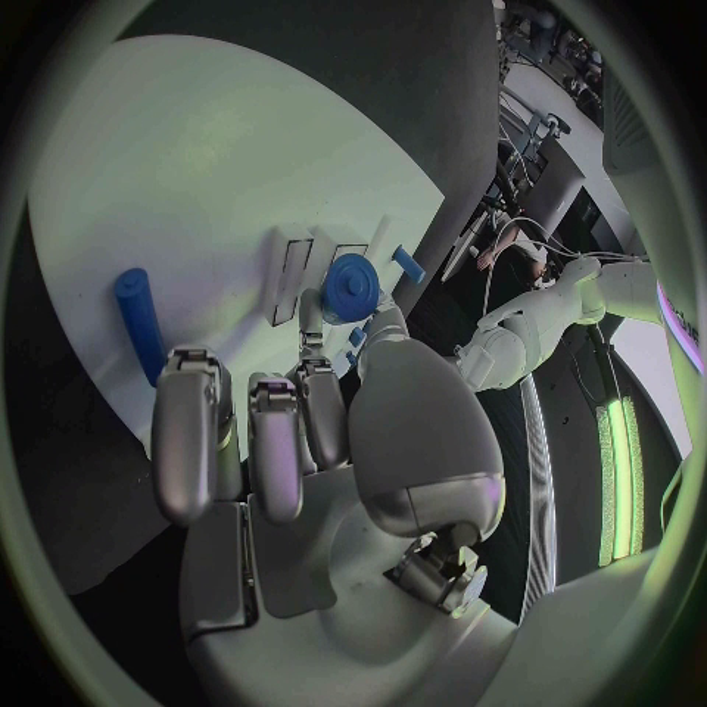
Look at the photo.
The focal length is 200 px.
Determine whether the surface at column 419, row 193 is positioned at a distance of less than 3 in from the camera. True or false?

False

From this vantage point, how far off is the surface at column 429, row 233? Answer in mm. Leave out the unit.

306

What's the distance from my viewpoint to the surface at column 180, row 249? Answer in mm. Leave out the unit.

62

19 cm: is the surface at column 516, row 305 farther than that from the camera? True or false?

True

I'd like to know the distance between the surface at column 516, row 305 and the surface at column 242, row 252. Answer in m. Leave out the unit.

0.403

